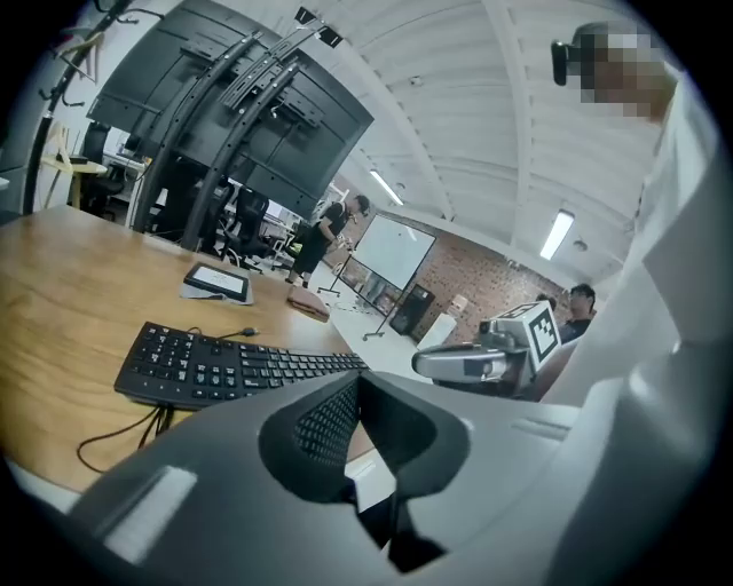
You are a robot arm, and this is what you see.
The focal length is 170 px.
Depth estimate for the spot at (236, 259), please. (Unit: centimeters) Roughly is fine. That's 139cm.
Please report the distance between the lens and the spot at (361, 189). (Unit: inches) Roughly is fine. It's about 155in away.
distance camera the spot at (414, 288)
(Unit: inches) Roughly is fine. That's 131in.
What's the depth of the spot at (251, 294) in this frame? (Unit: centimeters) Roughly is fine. That's 42cm.
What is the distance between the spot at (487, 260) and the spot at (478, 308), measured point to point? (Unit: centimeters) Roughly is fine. approx 99cm
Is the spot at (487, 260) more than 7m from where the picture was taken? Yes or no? No.
